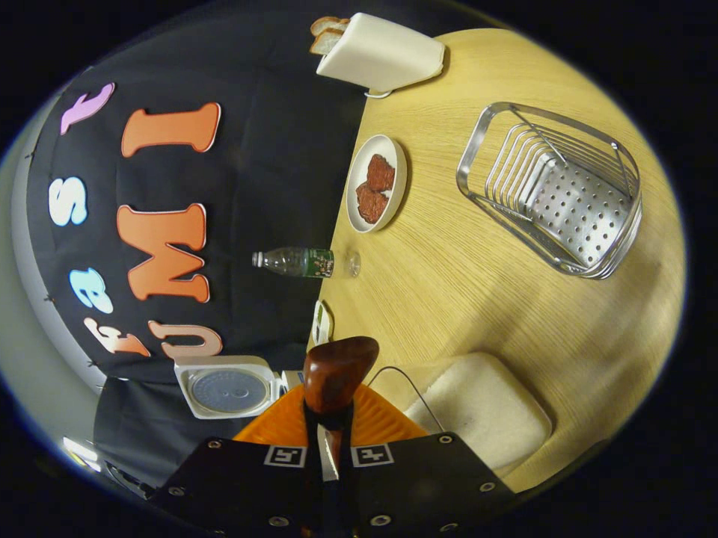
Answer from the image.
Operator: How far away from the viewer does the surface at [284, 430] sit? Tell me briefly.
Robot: Measured from the camera, the surface at [284, 430] is 7.6 cm away.
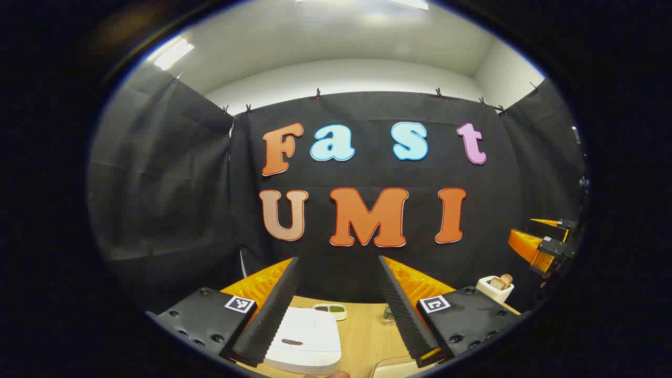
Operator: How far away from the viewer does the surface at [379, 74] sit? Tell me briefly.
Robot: Measured from the camera, the surface at [379, 74] is 110.0 cm away.
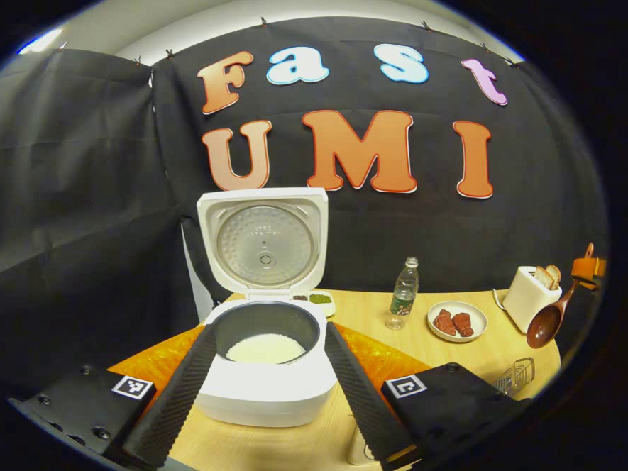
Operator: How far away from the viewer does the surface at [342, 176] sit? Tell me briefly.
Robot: Measured from the camera, the surface at [342, 176] is 72.0 cm away.
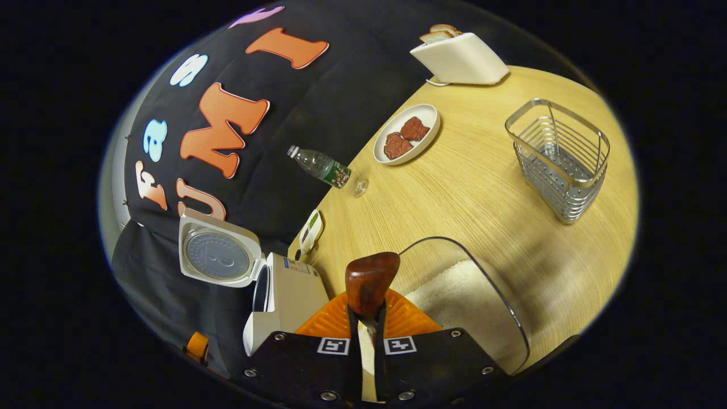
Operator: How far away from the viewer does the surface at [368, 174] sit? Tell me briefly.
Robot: Measured from the camera, the surface at [368, 174] is 50.5 cm away.
